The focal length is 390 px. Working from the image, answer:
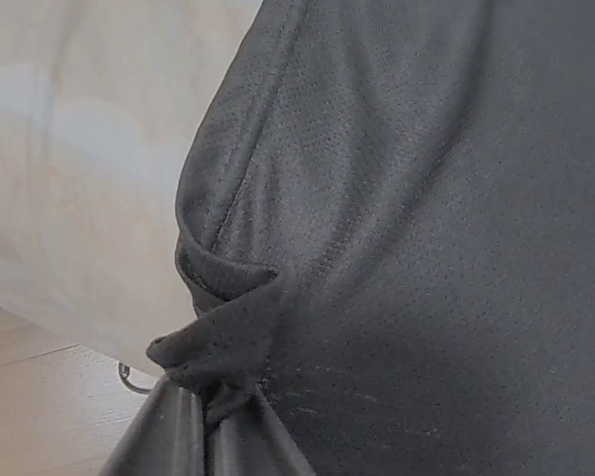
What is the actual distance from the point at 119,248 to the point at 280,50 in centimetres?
7.7

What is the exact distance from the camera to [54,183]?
9.1cm

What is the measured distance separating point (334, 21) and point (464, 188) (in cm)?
7.2

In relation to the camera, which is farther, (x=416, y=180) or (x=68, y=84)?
(x=416, y=180)

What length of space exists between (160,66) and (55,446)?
1.578ft

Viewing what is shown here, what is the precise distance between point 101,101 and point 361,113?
0.257 feet

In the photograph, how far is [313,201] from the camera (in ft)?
0.355

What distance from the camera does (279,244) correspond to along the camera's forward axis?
103mm

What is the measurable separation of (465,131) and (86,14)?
13.4cm

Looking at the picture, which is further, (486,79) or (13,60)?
(486,79)

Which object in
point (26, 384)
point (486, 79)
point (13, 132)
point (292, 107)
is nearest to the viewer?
point (13, 132)

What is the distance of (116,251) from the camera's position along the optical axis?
0.321 feet

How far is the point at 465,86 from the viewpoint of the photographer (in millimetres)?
134

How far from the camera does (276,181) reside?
0.355ft

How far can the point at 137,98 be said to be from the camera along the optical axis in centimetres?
9.9

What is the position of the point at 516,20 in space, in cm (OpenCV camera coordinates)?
(10.5, -9.3, 15.7)

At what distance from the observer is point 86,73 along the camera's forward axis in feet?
0.313

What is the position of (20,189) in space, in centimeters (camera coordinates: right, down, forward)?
(-7.5, -1.1, 9.0)

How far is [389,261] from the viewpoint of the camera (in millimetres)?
119

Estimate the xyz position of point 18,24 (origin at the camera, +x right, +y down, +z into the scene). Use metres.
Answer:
(-0.086, -0.066, 0.091)

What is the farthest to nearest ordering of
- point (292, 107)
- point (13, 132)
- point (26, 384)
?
point (26, 384), point (292, 107), point (13, 132)

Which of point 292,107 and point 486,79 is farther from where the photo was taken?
point 486,79

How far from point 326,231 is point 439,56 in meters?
0.081
